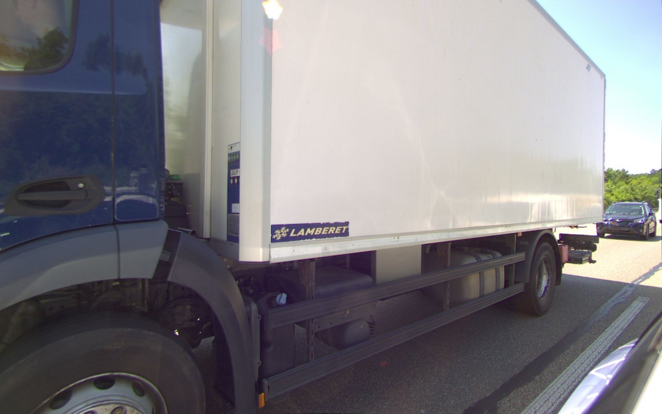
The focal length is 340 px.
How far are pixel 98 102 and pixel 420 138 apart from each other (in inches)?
84.4

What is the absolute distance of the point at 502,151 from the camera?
11.9 ft

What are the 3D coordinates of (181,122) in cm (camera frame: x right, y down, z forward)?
(-70, -37, 164)

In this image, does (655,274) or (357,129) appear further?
(655,274)

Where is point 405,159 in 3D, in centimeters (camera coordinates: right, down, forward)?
(60, -32, 262)

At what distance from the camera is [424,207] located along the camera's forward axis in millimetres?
2766

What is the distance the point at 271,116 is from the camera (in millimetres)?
1973

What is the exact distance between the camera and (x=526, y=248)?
14.7ft

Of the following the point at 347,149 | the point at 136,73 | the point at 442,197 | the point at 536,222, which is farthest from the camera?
the point at 536,222

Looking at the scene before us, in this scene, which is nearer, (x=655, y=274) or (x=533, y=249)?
(x=533, y=249)

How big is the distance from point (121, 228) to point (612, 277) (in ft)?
29.6

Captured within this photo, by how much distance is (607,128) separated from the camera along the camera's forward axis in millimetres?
6417

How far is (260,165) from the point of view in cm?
190

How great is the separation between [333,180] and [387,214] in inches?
23.9

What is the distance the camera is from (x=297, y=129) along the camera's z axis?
1.73m

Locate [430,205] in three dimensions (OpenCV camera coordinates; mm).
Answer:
(867, 21, 2846)

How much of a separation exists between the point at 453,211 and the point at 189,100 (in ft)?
7.59

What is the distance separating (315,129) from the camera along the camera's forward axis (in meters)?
1.92

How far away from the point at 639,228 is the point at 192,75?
19673 millimetres

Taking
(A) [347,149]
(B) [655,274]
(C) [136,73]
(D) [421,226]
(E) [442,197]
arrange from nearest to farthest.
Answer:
(C) [136,73]
(A) [347,149]
(D) [421,226]
(E) [442,197]
(B) [655,274]

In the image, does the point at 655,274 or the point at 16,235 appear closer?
the point at 16,235

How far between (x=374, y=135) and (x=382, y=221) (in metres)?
0.58

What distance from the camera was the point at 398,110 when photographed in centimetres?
251
